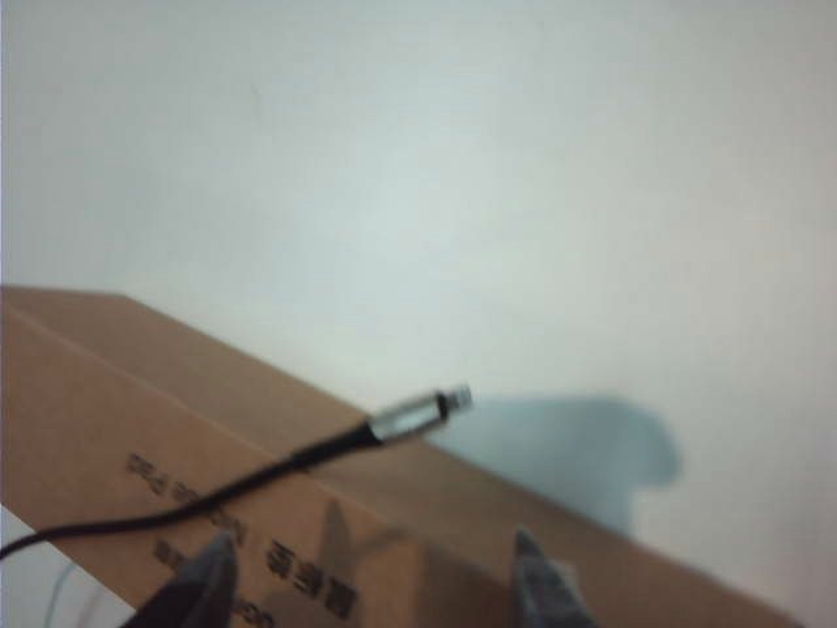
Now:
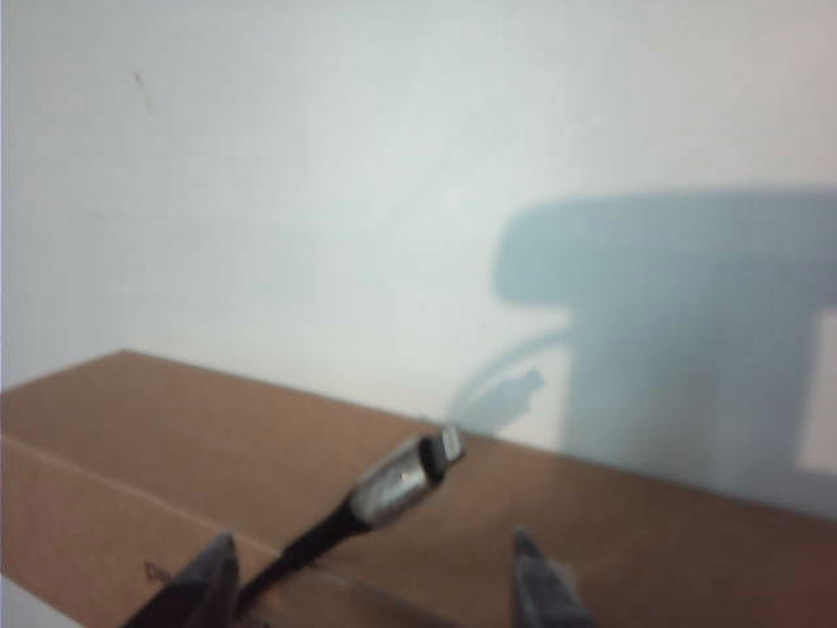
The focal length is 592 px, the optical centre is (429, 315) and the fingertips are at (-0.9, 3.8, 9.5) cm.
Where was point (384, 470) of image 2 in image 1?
[403, 406]
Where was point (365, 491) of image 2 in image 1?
[382, 418]
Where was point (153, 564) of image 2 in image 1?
[139, 457]
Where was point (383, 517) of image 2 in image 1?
[396, 436]
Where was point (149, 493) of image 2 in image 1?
[169, 394]
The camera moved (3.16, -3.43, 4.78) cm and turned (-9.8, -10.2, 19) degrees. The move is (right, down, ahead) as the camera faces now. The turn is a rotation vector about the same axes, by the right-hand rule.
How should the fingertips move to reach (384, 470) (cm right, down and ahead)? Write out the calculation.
Match in image 1: (403, 406)
Lens distortion: small
Corrected for the turn = (403, 406) rotated by (9.8, 10.2, -19) degrees = (521, 292)
Parallax in y = 292 - 470 = -178 px
Pixels from centre = 292 - 315 = -23 px
Depth = (focal length * move down - pixels from centre * move ahead) / parallax = (592 * (-3.43) - (-23) * 4.78) / (-178) = (-2030.56 - (-109.94)) / (-178) = -1920.62 / (-178) = 10.8 cm
Right of the camera = (x - centre x) * depth / focal length = (384 - 429) * 10.8 / 592 = -0.8 cm
Down from the camera = (y - centre y) * depth / focal length = (470 - 315) * 10.8 / 592 = 2.8 cm
Offset = (right, down, depth) - fingertips = (-0.8, 2.8, 10.8) - (-0.9, 3.8, 9.5) = (0.1, -1.0, 1.3) cm
Between the fingers? no
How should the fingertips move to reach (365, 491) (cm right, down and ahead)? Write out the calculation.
Match in image 1: (382, 418)
Lens distortion: small
Corrected for the turn = (382, 418) rotated by (9.8, 10.2, -19) degrees = (505, 310)
Parallax in y = 310 - 491 = -181 px
Pixels from centre = 310 - 315 = -5 px
Depth = (focal length * move down - pixels from centre * move ahead) / parallax = (592 * (-3.43) - (-5) * 4.78) / (-181) = (-2030.56 - (-23.9)) / (-181) = -2006.66 / (-181) = 11.1 cm
Right of the camera = (x - centre x) * depth / focal length = (365 - 429) * 11.1 / 592 = -1.2 cm
Down from the camera = (y - centre y) * depth / focal length = (491 - 315) * 11.1 / 592 = 3.3 cm
Offset = (right, down, depth) - fingertips = (-1.2, 3.3, 11.1) - (-0.9, 3.8, 9.5) = (-0.3, -0.5, 1.6) cm
Between the fingers? no
